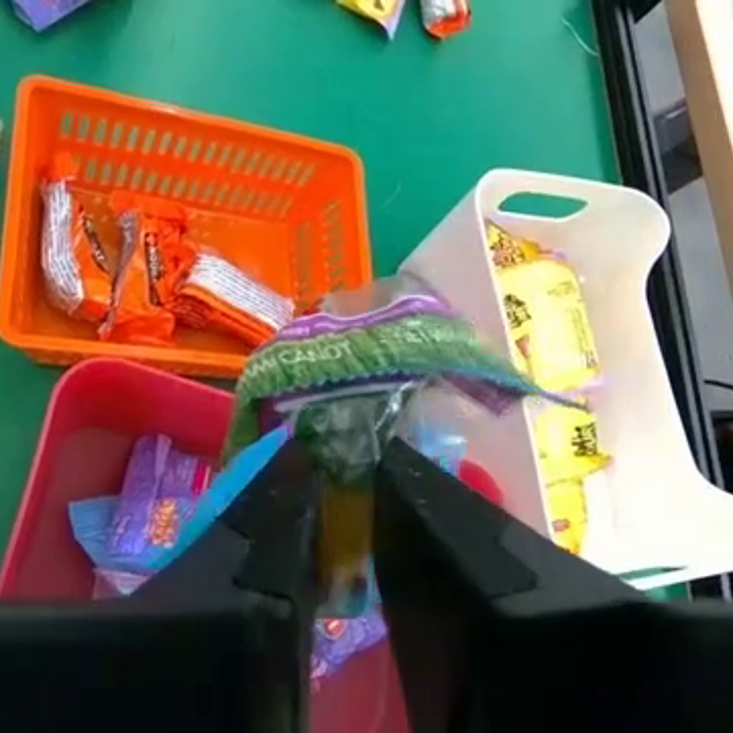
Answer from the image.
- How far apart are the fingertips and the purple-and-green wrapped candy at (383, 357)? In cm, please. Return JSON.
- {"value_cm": 2}
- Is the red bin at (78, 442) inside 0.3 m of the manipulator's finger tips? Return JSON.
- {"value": true}
